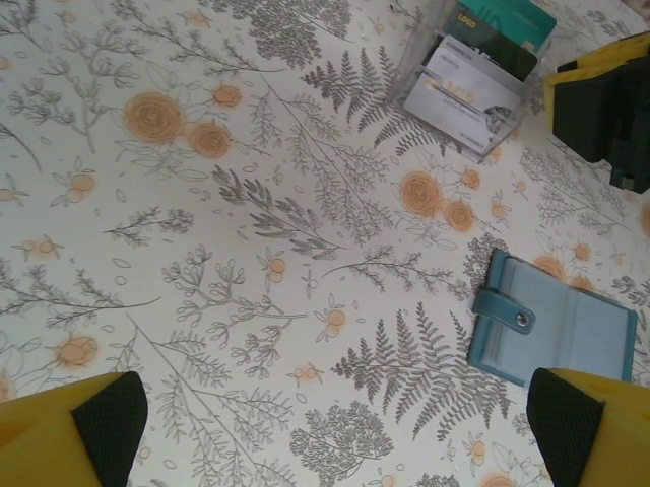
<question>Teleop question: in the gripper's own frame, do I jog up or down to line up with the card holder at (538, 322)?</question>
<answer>In gripper coordinates, pointing straight at the card holder at (538, 322) requires the gripper to move down.</answer>
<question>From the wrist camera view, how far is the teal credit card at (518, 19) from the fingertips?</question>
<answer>Distance is 36.7 cm.</answer>
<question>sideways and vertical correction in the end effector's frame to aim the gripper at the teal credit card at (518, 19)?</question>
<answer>It's 15.9 cm to the right and 9.8 cm up in the gripper's frame.</answer>
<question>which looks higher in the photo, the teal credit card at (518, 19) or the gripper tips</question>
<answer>The teal credit card at (518, 19) is higher in the photo.</answer>
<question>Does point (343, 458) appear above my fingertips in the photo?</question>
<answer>No.</answer>
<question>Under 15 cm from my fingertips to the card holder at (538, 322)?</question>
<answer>No</answer>
